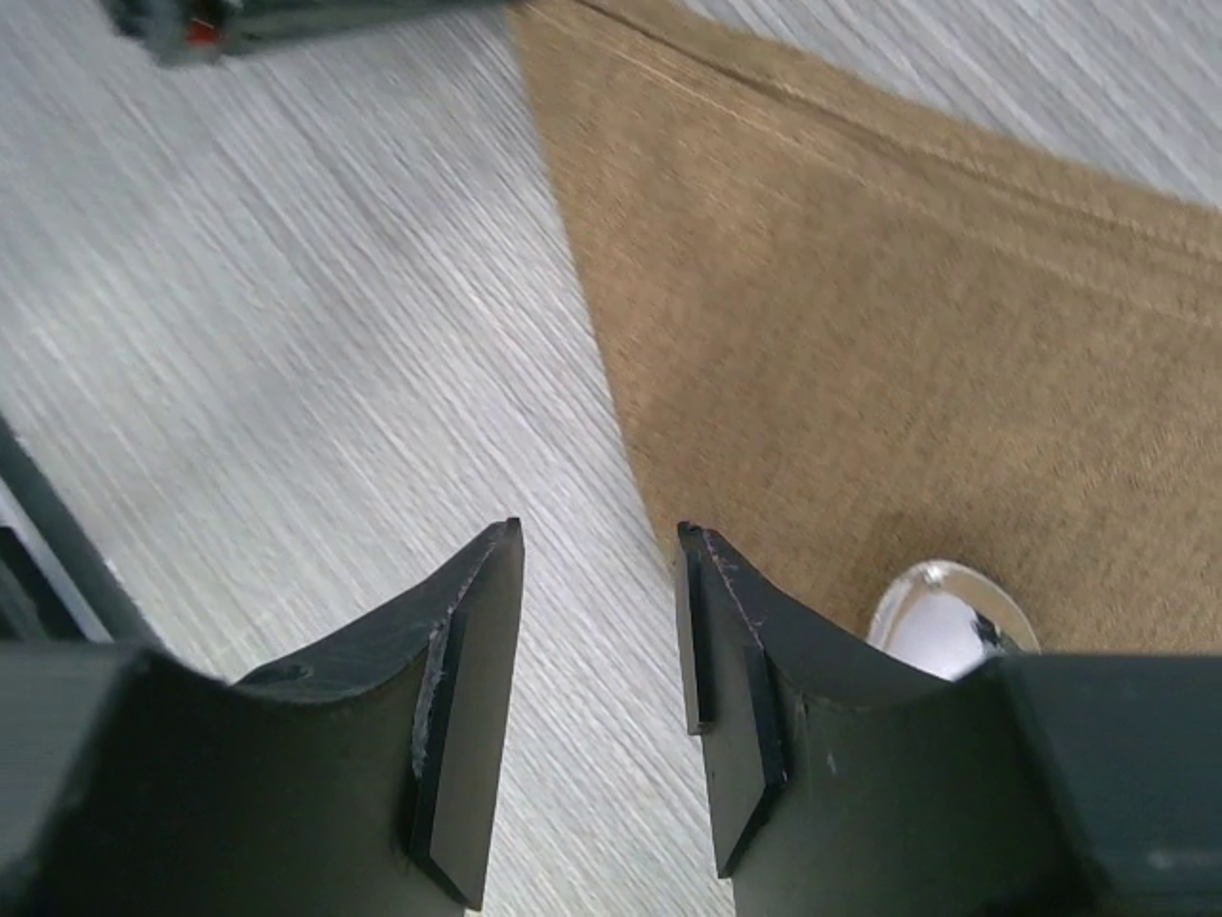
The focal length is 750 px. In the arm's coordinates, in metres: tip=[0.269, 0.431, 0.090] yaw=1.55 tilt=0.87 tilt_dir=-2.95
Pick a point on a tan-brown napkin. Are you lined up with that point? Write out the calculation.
Tan-brown napkin: pixel (902, 339)
Going straight down, the gripper lands at: (663, 513)
Offset right in the picture: about 0.064 m
Offset up in the picture: about 0.048 m
Picture right, in the arm's axes = (cos(yaw), sin(yaw)) = (cos(1.55), sin(1.55)) = (0.021, 1.000)
Picture up, in the arm's axes = (-sin(yaw), cos(yaw)) = (-1.000, 0.021)
Move = offset right * picture right + offset up * picture up = 0.064 * (0.021, 1.000) + 0.048 * (-1.000, 0.021) = (-0.047, 0.065) m
Target = tip + move = (0.269, 0.431) + (-0.047, 0.065) = (0.222, 0.496) m
Distance to move = sqrt((-0.047)^2 + 0.065^2) = 0.080 m
Lined up (within 0.02 m)? 0.080 >= 0.02, so no
